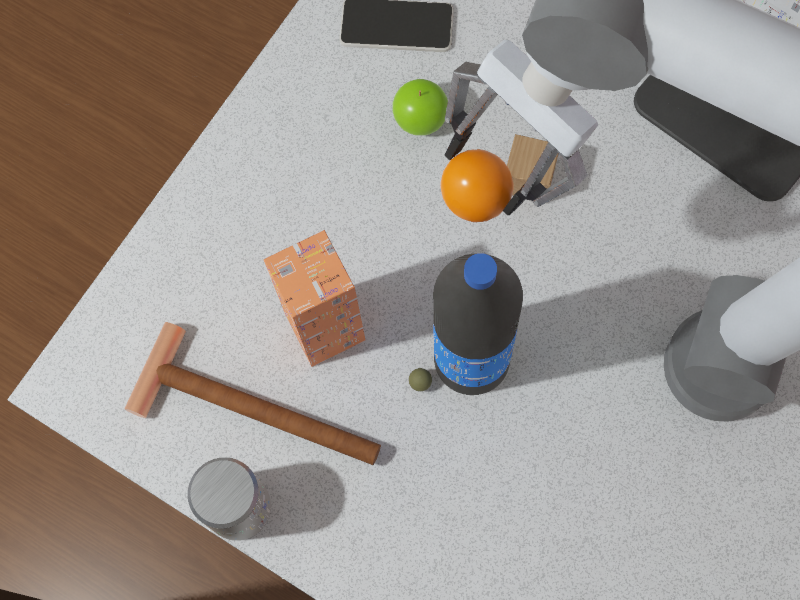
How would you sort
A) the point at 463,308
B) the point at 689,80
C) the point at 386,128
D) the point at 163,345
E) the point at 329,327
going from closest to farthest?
1. the point at 689,80
2. the point at 463,308
3. the point at 329,327
4. the point at 163,345
5. the point at 386,128

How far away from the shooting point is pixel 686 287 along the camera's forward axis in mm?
1443

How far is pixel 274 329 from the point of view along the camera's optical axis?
1.442m

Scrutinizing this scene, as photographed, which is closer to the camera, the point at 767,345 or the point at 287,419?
the point at 767,345

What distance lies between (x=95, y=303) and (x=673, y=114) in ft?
2.404

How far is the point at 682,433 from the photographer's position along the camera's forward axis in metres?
1.389

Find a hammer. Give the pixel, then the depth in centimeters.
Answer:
(235, 400), 139.1 centimeters

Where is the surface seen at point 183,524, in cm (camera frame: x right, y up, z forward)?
(-39.8, -41.2, 226.1)

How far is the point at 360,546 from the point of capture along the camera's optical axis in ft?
4.465

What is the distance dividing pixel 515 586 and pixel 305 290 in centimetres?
40.2

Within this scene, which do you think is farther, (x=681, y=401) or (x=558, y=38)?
(x=681, y=401)

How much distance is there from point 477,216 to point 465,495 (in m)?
0.372

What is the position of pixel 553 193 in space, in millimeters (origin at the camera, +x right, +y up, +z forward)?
(136, 94, 1092)

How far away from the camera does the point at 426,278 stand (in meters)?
1.456

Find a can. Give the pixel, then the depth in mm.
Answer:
(229, 499), 1271 mm

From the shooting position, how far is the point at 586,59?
0.922m

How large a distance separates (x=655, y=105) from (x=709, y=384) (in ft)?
1.256

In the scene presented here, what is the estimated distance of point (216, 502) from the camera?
1.271 metres

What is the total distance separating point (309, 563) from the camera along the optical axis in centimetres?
135.7
